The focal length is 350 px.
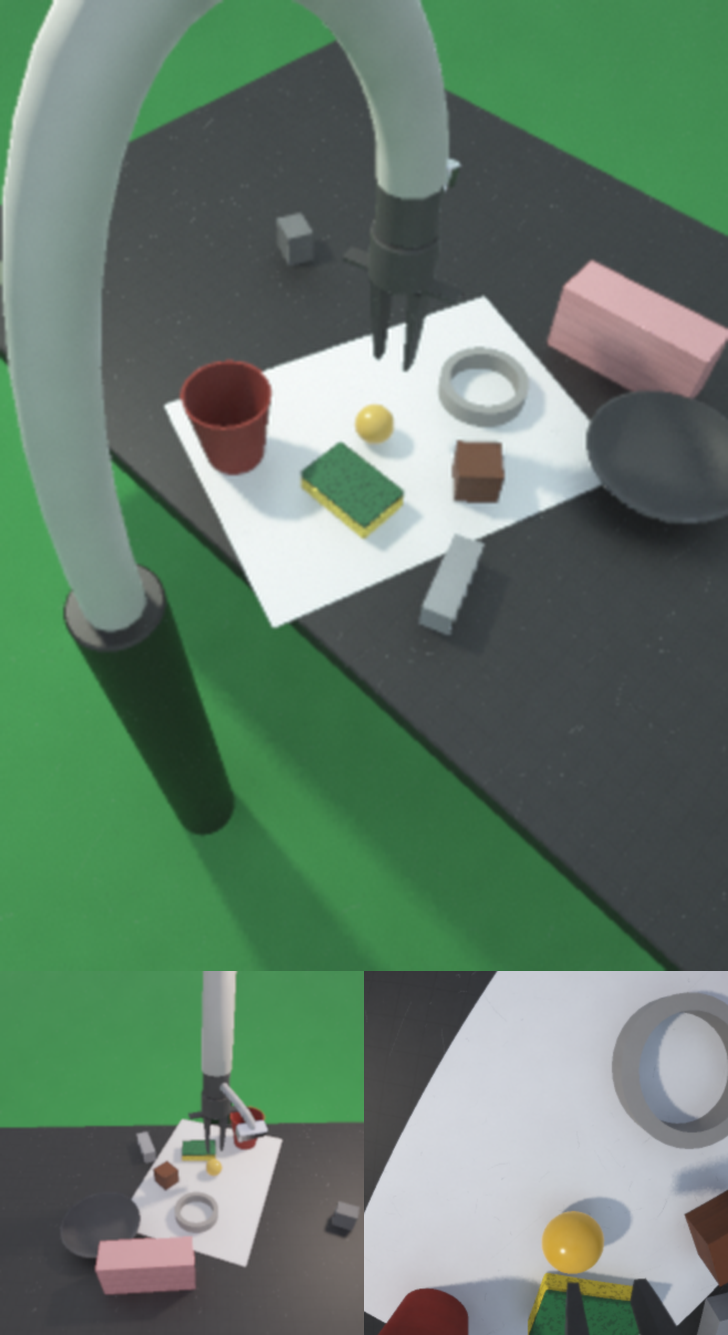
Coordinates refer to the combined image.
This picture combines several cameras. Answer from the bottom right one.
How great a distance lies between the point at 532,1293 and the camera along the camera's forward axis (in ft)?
0.895

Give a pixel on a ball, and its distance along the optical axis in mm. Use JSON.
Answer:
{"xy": [572, 1242], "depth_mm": 213}

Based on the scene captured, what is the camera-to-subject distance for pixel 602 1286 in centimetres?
26.3

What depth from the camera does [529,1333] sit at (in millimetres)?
259

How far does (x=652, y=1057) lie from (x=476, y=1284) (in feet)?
0.710

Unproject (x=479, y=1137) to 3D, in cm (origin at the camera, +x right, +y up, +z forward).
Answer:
(-4.4, 1.0, 23.0)

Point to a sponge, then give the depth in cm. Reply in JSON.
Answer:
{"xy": [599, 1313], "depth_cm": 24.9}

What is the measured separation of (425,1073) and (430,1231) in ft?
0.384

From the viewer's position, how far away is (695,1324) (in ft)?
0.977

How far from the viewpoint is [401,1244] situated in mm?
254

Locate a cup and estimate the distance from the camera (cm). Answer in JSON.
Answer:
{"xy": [425, 1327], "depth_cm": 21.8}

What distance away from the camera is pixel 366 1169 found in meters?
0.233

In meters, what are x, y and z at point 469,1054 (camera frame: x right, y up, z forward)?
(-0.048, 0.062, 0.212)

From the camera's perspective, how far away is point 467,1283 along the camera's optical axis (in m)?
0.267

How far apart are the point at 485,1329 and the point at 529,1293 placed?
6.1 cm

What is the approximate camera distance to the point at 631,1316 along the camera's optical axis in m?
0.252

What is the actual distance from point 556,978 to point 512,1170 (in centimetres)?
12.9
